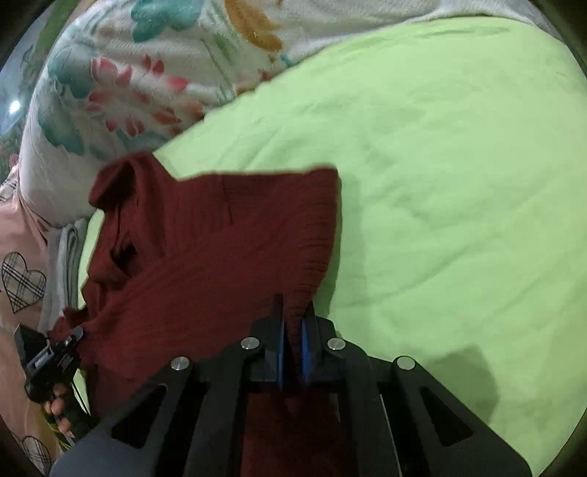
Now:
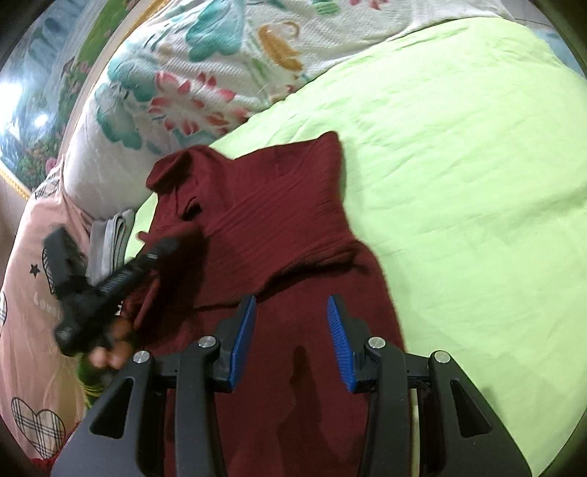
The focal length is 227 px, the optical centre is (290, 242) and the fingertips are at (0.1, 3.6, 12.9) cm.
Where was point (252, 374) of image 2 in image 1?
out of view
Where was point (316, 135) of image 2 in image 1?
[290, 159]
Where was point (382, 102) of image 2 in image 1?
[402, 113]
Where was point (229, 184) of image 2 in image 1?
[166, 222]
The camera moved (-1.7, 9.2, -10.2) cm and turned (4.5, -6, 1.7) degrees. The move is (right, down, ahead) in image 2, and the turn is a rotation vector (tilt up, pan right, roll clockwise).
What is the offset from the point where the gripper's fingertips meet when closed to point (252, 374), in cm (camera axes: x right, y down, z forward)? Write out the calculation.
Same point in image 1: out of view, so can't triangulate
Depth by eye ~ 16.3 cm
Right of the camera ~ -3.2 cm
Down from the camera ~ 10.9 cm
Offset = (right, down, depth) - fingertips = (-3.2, 10.9, 16.3) - (0.1, 3.6, 12.9) = (-3.3, 7.3, 3.4) cm
Between the fingers? no
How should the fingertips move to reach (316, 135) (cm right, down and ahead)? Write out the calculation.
Same point in image 1: (290, 159)
Lens distortion: too large to triangulate
Depth by eye ~ 28.2 cm
Right of the camera ~ 3.4 cm
Down from the camera ~ -14.5 cm
Offset = (right, down, depth) - fingertips = (3.4, -14.5, 28.2) - (0.1, 3.6, 12.9) = (3.3, -18.1, 15.3) cm
Between the fingers? no
